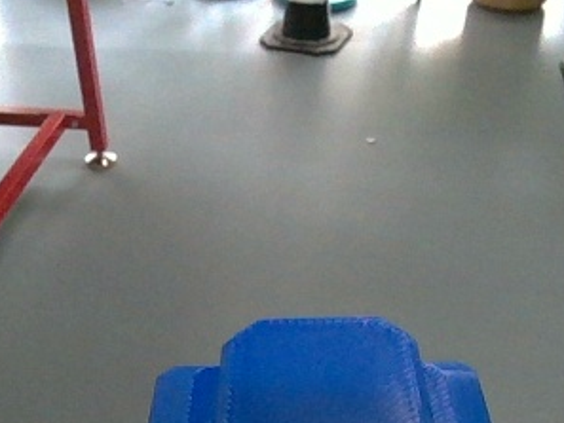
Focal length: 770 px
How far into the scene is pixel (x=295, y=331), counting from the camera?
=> 8.3 cm.
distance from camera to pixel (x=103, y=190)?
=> 201.9 cm.
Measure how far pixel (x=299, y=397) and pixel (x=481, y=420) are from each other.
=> 2.5 cm.
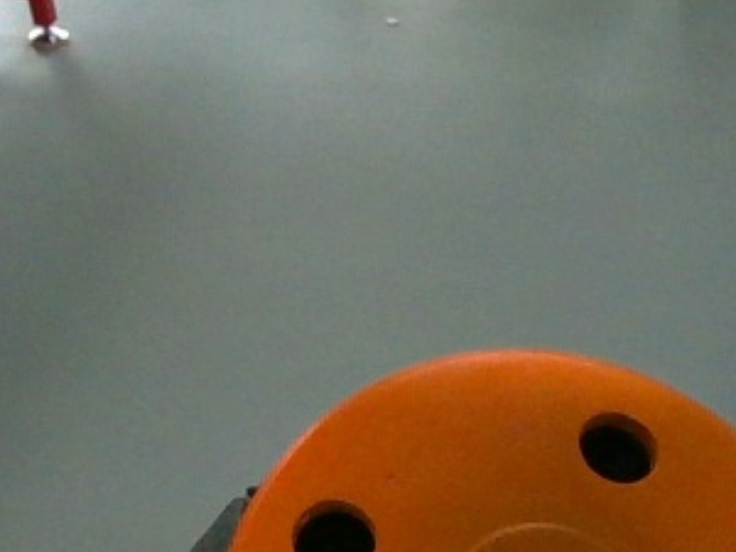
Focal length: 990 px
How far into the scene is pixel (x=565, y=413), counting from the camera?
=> 7.2 cm.
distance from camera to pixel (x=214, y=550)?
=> 6.7 cm.
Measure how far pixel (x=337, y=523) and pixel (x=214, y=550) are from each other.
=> 0.9 cm.
